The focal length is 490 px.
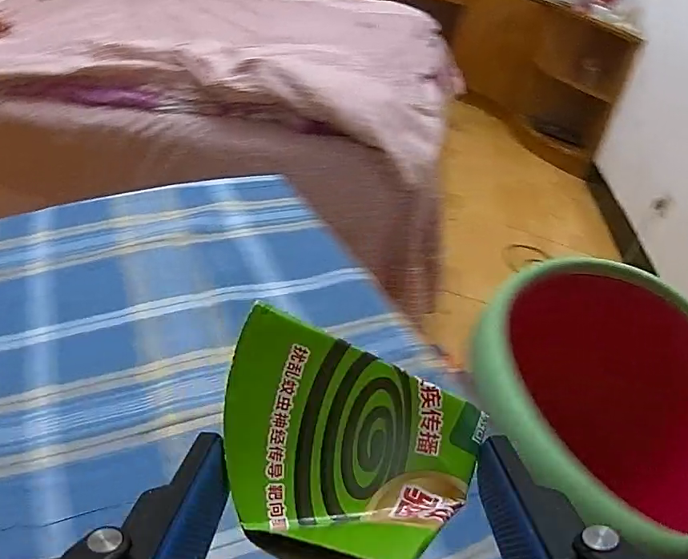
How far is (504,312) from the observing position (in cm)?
29.1

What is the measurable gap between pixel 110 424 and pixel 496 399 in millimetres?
196

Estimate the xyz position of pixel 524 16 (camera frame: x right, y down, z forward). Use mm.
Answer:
(997, -1509, 2373)

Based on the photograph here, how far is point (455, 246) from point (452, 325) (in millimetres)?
383

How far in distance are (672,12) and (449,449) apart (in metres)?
2.271

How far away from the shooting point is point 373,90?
0.762 meters

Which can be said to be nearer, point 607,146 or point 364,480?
point 364,480

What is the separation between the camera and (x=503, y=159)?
7.247ft

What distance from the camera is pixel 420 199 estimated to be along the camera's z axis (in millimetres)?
782

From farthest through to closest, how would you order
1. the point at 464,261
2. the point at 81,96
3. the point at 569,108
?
the point at 569,108 → the point at 464,261 → the point at 81,96

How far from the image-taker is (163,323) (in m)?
0.272

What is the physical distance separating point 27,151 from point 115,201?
0.677m

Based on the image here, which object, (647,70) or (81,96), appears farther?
(647,70)

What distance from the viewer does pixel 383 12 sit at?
1700 mm

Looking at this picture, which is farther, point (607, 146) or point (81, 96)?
point (607, 146)

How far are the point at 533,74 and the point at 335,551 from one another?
2.776m

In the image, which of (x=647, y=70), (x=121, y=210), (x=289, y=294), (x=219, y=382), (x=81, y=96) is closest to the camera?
(x=219, y=382)

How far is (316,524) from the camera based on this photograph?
0.322 ft

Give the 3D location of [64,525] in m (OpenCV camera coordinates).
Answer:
(-0.121, 0.102, 0.167)

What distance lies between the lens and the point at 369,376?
0.114 m

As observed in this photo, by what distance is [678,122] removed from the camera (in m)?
1.419

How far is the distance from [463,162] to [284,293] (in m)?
1.905

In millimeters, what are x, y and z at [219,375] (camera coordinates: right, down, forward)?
(-66, 50, 250)
